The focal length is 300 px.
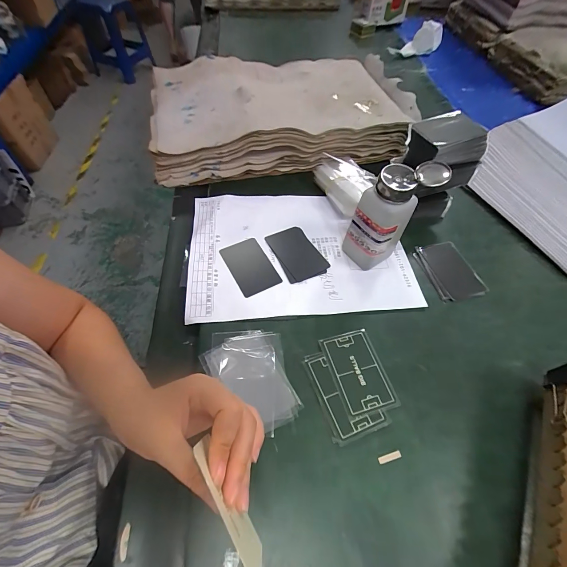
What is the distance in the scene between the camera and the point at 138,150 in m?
1.688

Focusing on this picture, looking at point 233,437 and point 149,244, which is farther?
point 149,244

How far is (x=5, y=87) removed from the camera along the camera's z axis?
1448 millimetres

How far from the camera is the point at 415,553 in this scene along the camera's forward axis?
241 mm

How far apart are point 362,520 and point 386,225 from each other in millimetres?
283

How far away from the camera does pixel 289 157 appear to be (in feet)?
1.597

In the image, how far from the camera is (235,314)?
0.352m

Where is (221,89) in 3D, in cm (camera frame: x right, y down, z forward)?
(-10.6, -32.9, 50.3)

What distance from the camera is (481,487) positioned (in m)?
0.266

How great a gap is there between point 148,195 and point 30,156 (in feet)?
2.127

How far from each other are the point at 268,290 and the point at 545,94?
0.835 metres

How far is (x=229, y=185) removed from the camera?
0.492 metres

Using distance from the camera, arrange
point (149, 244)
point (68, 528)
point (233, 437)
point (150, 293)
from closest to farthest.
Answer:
point (233, 437)
point (68, 528)
point (150, 293)
point (149, 244)

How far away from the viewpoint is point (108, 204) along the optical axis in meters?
1.589

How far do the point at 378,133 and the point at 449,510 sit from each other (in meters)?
0.502

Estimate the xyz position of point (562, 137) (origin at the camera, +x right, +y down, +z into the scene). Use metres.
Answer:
(0.533, -0.279, 0.564)

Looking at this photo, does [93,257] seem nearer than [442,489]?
No

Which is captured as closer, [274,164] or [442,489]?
[442,489]

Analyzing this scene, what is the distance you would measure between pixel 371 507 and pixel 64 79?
9.526ft

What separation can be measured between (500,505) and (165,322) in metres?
0.384

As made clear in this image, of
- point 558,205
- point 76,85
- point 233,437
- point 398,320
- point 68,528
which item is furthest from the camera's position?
point 76,85

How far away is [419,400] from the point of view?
0.308 meters

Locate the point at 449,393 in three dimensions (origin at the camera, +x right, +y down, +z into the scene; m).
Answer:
(0.175, 0.117, 0.312)
